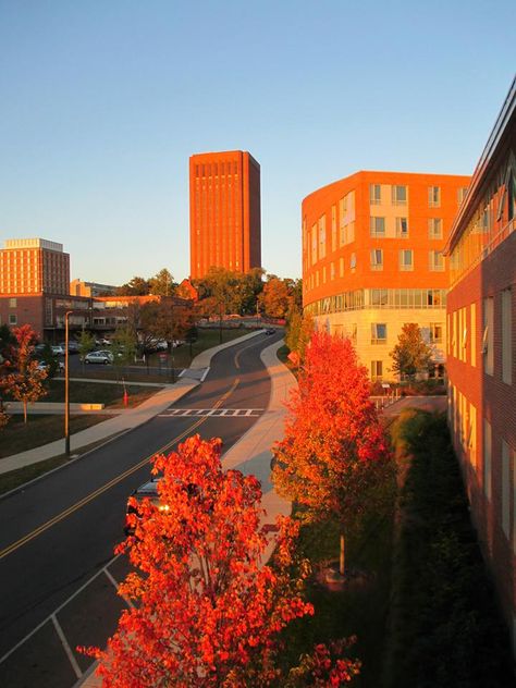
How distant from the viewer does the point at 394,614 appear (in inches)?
473

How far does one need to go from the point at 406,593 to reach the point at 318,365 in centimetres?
1576

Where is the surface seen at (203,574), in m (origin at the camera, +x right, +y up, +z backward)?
(-0.68, -2.85, -7.27)

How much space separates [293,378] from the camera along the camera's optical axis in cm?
5594

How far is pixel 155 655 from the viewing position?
641 centimetres

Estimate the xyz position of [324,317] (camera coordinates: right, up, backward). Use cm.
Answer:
(725, 289, -6353)

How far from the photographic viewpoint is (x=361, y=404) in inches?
604

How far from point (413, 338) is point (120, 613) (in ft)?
126

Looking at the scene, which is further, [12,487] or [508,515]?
[12,487]

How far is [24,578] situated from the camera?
1460 cm

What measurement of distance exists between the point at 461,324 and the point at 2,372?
27.2 m

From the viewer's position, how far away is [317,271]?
67.3 metres

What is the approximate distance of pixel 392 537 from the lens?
17.0m

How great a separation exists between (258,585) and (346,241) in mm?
51636

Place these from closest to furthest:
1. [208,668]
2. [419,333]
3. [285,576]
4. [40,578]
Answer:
[208,668] < [285,576] < [40,578] < [419,333]

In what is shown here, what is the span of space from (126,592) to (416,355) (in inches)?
1638

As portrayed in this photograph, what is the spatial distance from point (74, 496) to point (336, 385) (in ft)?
36.5

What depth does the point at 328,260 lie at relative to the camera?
62000 mm

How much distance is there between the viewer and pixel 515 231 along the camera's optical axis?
411 inches

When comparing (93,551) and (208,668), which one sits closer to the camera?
(208,668)

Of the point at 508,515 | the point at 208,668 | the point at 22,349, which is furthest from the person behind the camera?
the point at 22,349

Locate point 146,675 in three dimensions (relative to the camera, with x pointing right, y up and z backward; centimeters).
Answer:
(-122, -364, -644)

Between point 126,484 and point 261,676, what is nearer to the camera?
point 261,676
